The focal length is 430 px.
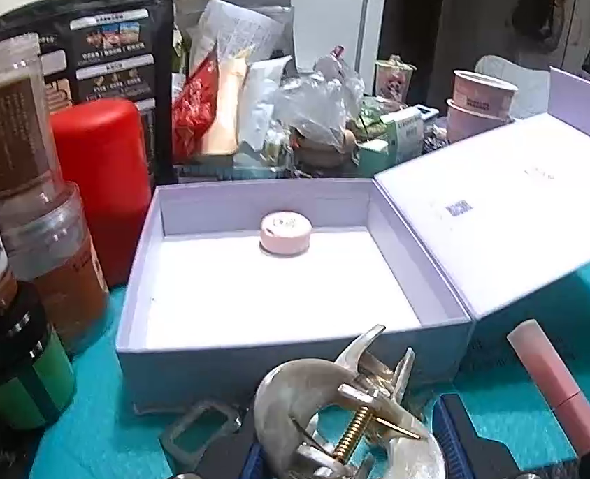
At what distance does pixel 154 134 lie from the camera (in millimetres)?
457

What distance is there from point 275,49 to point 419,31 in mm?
3435

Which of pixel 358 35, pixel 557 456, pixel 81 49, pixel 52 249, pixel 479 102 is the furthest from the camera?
pixel 358 35

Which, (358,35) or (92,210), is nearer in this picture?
(92,210)

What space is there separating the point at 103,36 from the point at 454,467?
0.466 meters

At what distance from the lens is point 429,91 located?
12.062 ft

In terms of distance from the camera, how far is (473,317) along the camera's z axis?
0.256 m

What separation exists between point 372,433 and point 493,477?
0.044m

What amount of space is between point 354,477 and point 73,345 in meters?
0.269

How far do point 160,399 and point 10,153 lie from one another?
0.633 ft

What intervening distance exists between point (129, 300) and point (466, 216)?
0.871 feet

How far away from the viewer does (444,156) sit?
1.372ft

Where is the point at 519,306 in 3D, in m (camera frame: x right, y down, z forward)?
(0.210, 0.059, 0.359)

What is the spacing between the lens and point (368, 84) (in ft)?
3.661

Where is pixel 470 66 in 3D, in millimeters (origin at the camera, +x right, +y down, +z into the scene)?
(1295, -1371, 2918)

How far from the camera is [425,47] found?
3526 millimetres

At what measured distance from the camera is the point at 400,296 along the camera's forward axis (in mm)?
362

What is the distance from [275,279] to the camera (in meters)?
0.378

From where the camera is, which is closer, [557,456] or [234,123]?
[557,456]

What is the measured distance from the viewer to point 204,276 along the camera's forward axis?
37.8 cm

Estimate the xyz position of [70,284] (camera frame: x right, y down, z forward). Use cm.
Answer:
(-16.4, 2.8, 27.9)

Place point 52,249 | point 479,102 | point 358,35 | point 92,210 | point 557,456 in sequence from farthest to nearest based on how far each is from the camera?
point 358,35
point 479,102
point 92,210
point 52,249
point 557,456

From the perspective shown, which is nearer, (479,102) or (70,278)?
(70,278)
